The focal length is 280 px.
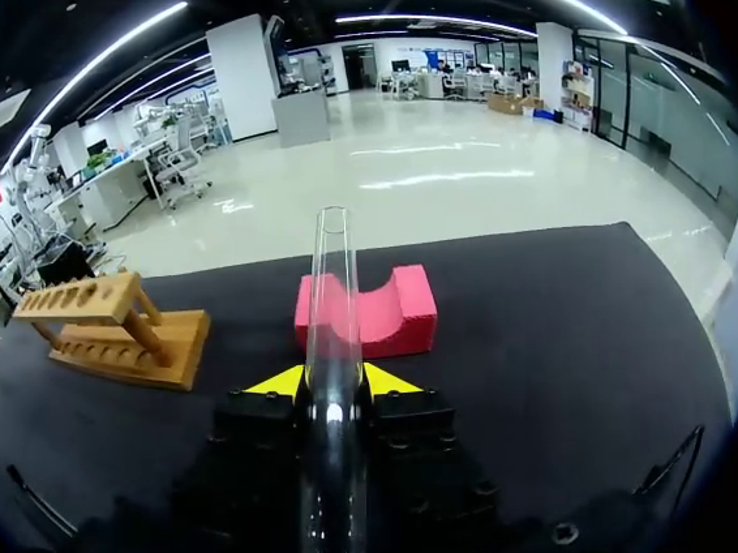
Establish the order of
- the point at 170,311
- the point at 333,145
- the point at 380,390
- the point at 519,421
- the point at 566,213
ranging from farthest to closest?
the point at 333,145
the point at 566,213
the point at 170,311
the point at 519,421
the point at 380,390

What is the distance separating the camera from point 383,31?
4476 mm

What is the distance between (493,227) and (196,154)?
113.33 inches

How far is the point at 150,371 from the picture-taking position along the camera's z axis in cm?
14.8

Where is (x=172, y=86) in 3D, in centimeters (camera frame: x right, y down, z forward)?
(-413.1, -413.3, 373.4)

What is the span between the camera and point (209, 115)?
145.23 inches

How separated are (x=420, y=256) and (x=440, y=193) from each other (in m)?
1.966

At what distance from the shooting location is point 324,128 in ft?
10.502

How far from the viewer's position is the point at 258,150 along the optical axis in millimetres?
3446

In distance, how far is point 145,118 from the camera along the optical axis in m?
2.633

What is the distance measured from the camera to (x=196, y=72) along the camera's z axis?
3.683 metres

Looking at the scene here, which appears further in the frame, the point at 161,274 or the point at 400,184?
the point at 400,184

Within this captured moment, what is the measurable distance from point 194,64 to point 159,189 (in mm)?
3602

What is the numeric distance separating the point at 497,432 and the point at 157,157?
3587mm

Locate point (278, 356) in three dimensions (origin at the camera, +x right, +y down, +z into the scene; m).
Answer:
(-0.060, 0.055, 0.174)

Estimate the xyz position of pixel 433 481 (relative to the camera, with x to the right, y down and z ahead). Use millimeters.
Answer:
(17, 51, 53)

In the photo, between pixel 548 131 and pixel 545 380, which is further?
pixel 548 131

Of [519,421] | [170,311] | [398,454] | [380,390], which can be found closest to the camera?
[398,454]

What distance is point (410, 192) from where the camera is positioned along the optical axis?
6.769 ft

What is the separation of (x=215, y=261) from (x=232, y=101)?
377.3 cm

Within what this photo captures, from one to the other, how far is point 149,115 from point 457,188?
441.0 centimetres

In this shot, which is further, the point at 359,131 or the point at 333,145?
the point at 359,131

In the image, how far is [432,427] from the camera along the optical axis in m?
0.072
